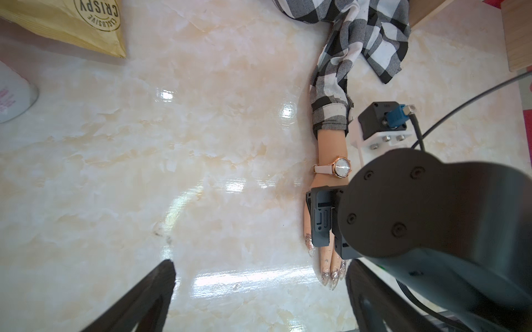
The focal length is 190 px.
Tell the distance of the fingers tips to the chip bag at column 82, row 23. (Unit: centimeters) 32.5 centimeters
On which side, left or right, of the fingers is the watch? right
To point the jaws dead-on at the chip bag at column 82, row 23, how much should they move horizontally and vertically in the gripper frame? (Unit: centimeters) left: 21.7 centimeters, then up: 12.8 centimeters
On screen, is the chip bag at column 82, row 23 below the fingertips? no
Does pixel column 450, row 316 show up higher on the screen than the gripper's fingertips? no
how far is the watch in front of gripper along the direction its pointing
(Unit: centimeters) 17.7 centimeters
